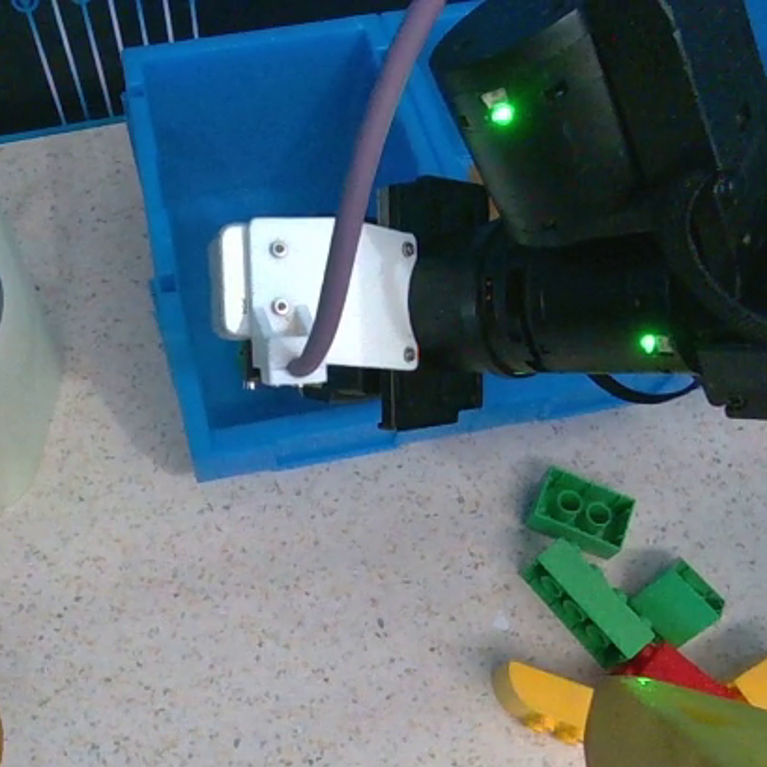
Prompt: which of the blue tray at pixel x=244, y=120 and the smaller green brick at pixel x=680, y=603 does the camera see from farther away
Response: the blue tray

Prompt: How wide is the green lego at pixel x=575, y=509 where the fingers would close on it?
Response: approx. 4.7 centimeters

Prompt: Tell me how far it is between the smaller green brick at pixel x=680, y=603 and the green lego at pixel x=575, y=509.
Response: approx. 6.8 centimeters

